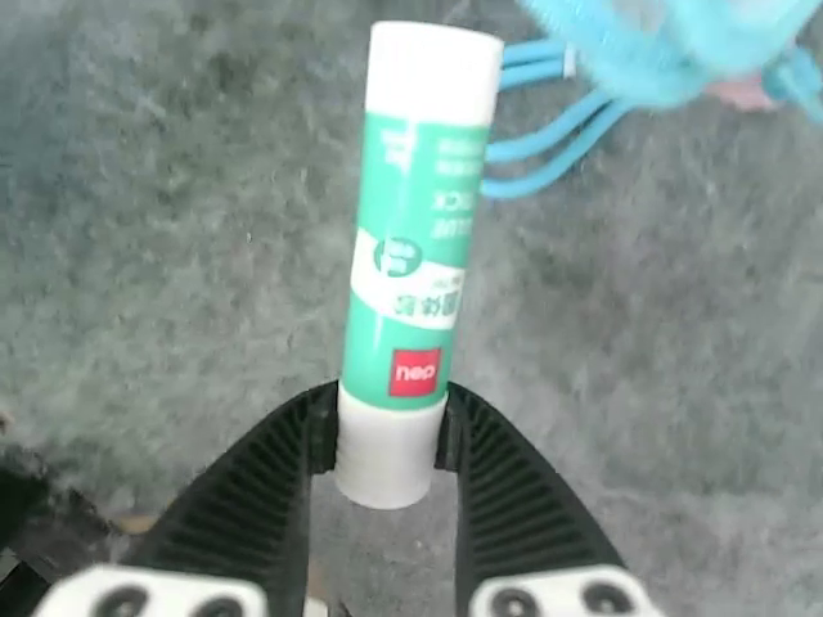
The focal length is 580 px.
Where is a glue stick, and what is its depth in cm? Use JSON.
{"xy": [432, 80], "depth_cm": 9.2}
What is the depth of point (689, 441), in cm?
23.4
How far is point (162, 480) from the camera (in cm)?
23.1
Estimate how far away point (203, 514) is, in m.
0.087
